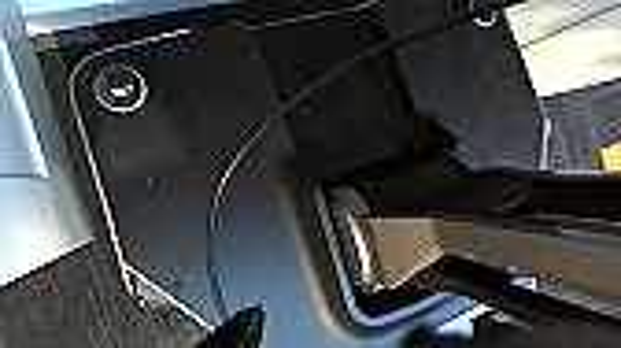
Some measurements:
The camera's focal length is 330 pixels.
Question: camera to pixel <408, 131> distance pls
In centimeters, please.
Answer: 49.7cm

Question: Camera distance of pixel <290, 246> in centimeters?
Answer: 40.6cm

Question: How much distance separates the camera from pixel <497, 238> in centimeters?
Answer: 20.1cm

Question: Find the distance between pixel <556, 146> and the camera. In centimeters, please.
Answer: 95.5cm

